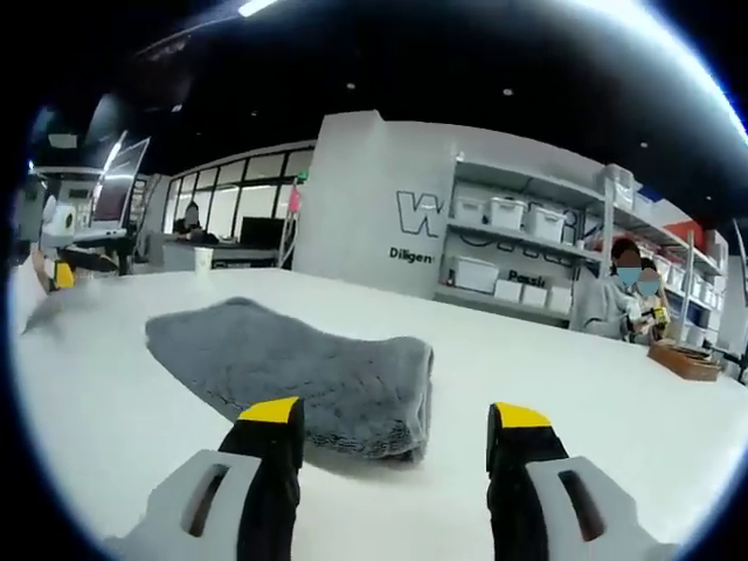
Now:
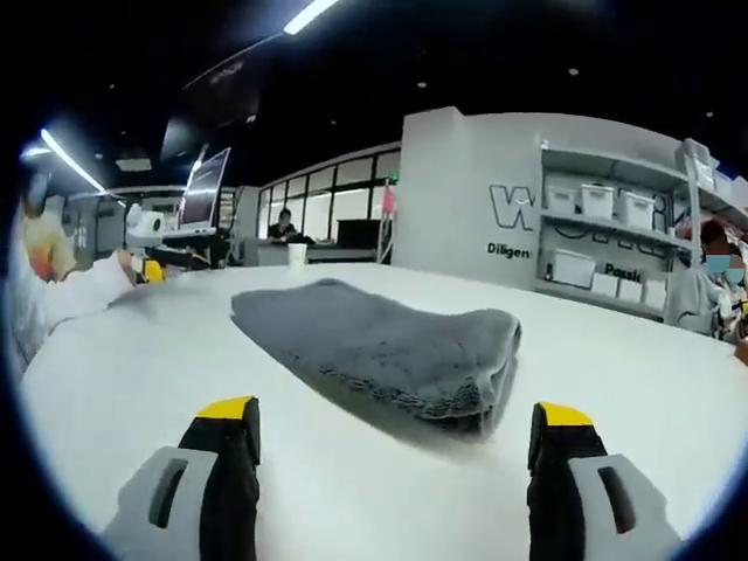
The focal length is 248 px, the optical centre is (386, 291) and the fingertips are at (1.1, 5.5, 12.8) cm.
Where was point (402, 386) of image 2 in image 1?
[339, 431]
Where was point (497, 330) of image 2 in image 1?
[412, 360]
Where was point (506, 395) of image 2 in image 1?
[428, 422]
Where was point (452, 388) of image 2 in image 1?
[385, 430]
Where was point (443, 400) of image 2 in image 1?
[379, 443]
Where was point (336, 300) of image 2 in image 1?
[247, 324]
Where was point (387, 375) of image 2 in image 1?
[321, 419]
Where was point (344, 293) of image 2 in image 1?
[255, 315]
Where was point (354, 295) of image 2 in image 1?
[265, 317]
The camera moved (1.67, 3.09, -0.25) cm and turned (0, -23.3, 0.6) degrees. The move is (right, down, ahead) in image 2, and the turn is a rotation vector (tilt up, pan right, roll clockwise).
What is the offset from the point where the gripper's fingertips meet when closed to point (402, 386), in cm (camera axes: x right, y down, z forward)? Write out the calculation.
Match in image 1: (339, 431)
Lens distortion: too large to triangulate
Depth by eye ≈ 14.6 cm
Right of the camera ≈ 1.0 cm
Down from the camera ≈ 5.9 cm
From the fingertips = (right, down, depth) − fingertips = (1.0, 5.9, 14.6) − (1.1, 5.5, 12.8) = (-0.1, 0.4, 1.8) cm
Would the fingertips close on that exact spot? no
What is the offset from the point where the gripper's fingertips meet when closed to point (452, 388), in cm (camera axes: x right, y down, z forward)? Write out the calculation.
Match in image 1: (385, 430)
Lens distortion: too large to triangulate
Depth by eye ≈ 13.3 cm
Right of the camera ≈ 3.8 cm
Down from the camera ≈ 5.6 cm
From the fingertips = (right, down, depth) − fingertips = (3.8, 5.6, 13.3) − (1.1, 5.5, 12.8) = (2.7, 0.1, 0.5) cm
Would the fingertips close on that exact spot? maybe
